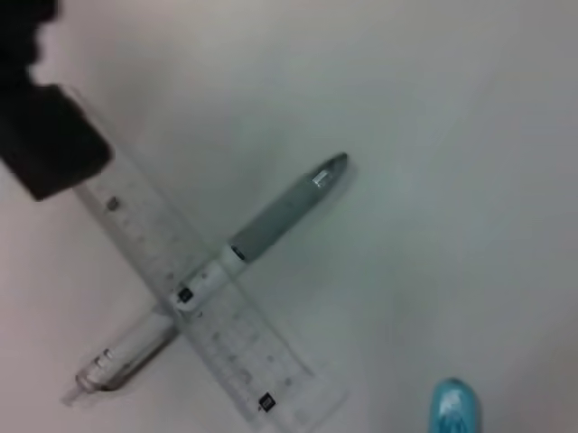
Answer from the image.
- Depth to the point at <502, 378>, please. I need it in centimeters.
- ~19.9 centimeters
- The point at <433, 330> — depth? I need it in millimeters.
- ~205 millimeters
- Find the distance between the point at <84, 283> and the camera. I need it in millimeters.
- ~237 millimeters
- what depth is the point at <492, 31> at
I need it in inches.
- ~8.2 inches
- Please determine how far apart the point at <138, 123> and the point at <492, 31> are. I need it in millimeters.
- ~146 millimeters
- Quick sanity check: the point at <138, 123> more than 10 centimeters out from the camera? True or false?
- true
